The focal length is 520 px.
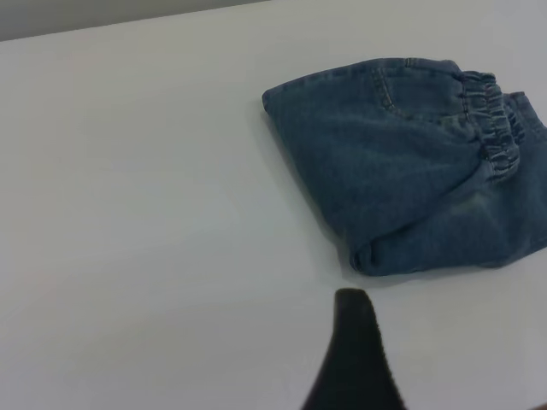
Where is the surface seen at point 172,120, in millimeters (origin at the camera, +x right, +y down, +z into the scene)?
(-119, -102, 584)

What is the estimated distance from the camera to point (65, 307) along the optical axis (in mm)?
455

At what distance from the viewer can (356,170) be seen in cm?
51.4

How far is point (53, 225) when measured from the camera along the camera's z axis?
0.50m

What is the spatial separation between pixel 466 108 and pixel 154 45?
377mm

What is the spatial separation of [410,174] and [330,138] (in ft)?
0.29

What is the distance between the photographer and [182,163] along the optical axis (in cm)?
55.1

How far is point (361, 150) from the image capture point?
0.53 metres

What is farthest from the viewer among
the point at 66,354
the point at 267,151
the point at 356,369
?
the point at 267,151

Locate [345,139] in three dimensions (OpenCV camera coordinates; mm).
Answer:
(68, -73, 534)

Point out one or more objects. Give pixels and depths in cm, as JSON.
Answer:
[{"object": "pants", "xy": [401, 162], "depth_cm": 51.6}]

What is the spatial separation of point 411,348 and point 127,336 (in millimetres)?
242

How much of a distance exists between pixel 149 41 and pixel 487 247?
463 mm

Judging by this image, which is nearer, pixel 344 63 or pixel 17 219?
pixel 17 219

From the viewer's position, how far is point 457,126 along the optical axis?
1.768 ft

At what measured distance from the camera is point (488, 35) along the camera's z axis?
2.309 feet

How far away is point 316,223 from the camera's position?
0.52 metres

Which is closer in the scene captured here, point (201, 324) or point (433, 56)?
point (201, 324)
